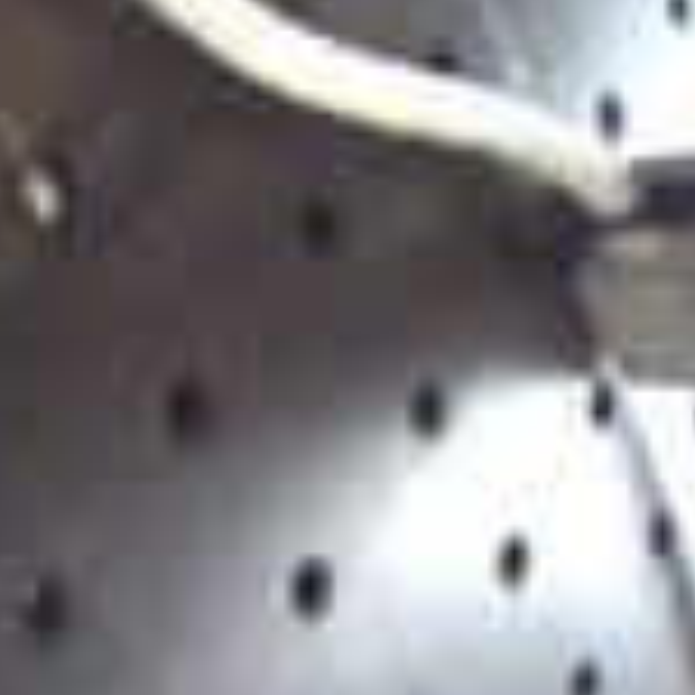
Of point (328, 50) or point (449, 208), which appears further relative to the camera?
point (449, 208)

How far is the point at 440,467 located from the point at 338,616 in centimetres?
2.1

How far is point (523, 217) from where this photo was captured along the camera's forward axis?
5.50 inches

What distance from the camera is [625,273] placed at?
0.124m

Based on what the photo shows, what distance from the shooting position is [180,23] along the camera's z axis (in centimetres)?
10.0

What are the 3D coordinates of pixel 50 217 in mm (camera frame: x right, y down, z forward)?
(-33, -11, 106)

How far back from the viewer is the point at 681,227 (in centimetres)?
13.2

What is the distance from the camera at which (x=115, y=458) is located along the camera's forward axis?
108 millimetres

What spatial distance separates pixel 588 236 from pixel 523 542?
3.7 cm

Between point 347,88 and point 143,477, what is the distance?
0.135 feet

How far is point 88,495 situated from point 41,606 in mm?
12

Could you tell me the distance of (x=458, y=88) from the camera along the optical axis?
122mm

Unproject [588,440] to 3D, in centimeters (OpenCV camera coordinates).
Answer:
(3.7, 1.1, 14.9)

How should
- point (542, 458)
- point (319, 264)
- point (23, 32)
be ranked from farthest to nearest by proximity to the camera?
point (542, 458)
point (319, 264)
point (23, 32)

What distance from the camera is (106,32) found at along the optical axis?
105 millimetres

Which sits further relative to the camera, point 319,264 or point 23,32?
point 319,264

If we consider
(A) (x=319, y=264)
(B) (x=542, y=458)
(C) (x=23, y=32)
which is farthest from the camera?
(B) (x=542, y=458)

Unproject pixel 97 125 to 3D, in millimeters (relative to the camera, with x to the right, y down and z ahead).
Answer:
(-28, -18, 105)

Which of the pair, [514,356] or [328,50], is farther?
[514,356]

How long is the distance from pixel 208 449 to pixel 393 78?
4.0cm

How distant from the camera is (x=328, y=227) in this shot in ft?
0.420

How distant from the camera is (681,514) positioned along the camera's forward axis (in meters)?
0.163
